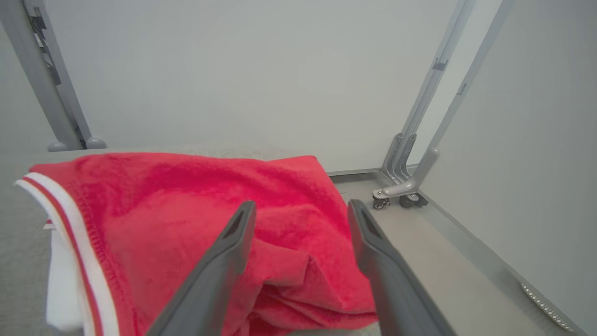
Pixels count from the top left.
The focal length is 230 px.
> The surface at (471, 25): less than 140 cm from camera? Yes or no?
yes
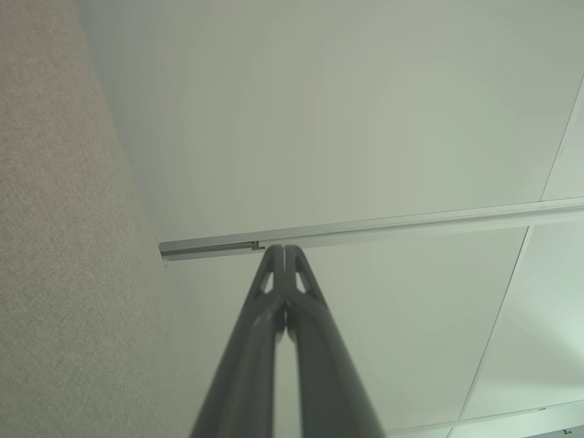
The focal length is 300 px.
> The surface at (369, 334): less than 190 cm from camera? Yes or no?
yes
